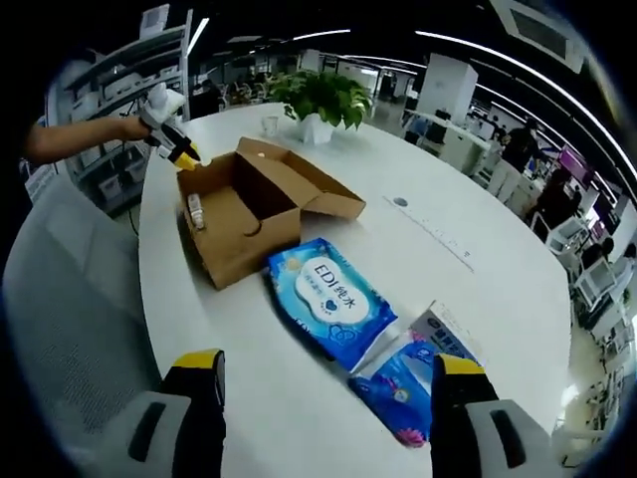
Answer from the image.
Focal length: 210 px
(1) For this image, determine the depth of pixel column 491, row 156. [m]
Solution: about 1.949m
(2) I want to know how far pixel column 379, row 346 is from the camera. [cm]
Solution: about 26.2cm
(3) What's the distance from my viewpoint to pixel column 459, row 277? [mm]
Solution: about 364mm
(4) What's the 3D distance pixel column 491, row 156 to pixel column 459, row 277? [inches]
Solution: about 112.9in
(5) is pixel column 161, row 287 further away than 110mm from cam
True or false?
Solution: true
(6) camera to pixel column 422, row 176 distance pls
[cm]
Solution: about 65.5cm
